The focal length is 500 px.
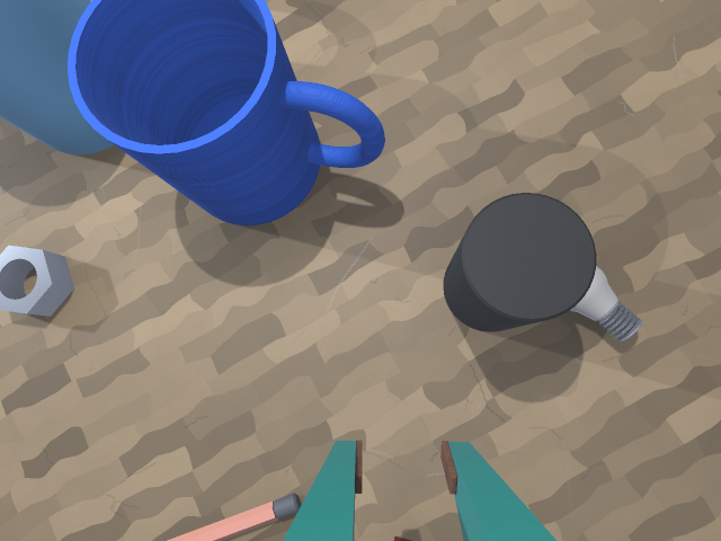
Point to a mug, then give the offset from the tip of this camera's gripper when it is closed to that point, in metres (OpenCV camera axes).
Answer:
(199, 87), offset (-0.090, -0.136, 0.119)

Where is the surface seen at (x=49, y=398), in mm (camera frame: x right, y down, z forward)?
(-157, 65, 251)

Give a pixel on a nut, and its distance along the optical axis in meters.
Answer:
[46,286], 0.243 meters

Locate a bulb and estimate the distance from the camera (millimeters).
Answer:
(607, 309), 218 millimeters

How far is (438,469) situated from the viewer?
230 millimetres

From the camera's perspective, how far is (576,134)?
0.25 metres

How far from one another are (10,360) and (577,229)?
27.5 cm

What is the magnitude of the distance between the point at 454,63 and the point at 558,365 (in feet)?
0.53

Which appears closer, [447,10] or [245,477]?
[245,477]

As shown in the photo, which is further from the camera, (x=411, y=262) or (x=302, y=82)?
(x=411, y=262)

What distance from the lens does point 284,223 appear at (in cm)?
25.6

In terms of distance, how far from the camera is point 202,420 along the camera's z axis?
0.24 meters

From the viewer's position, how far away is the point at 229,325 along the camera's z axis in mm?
250

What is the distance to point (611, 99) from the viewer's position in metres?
0.25

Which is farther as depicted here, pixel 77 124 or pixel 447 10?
pixel 447 10

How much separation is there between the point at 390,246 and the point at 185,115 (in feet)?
0.40

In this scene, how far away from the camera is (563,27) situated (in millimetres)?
261

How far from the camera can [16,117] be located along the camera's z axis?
230 mm

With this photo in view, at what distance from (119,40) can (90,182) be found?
0.334 ft

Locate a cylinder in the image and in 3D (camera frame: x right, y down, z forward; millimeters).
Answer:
(519,264), at (53, -2, 165)

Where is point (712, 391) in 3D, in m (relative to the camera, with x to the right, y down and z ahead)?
(0.160, 0.055, 0.226)
